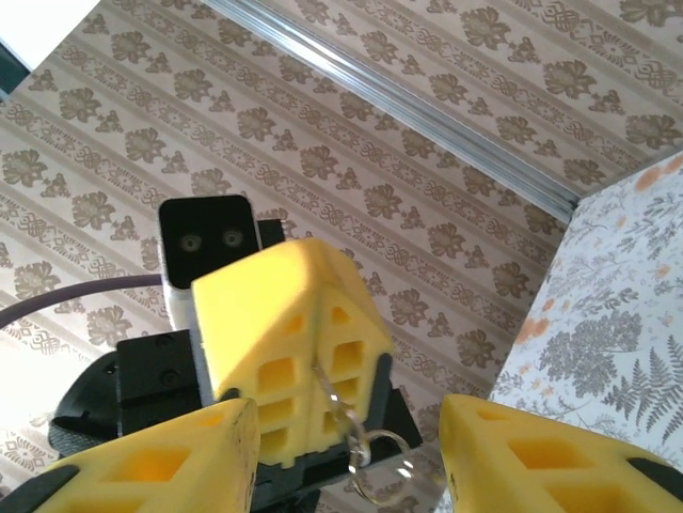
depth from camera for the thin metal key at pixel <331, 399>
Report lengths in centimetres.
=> 11.2
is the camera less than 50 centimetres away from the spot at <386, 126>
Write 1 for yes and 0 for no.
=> 0
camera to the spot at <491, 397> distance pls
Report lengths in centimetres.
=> 61.5
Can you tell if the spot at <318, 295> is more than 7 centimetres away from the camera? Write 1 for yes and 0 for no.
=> 1
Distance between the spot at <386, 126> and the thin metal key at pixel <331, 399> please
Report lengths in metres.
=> 0.739
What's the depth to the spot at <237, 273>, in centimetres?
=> 10.9
